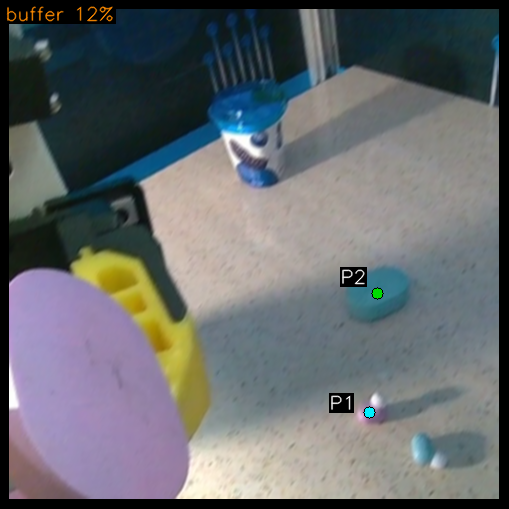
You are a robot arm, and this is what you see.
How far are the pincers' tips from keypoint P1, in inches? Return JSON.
{"result_in": 13.4}

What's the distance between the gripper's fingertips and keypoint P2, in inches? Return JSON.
{"result_in": 15.9}

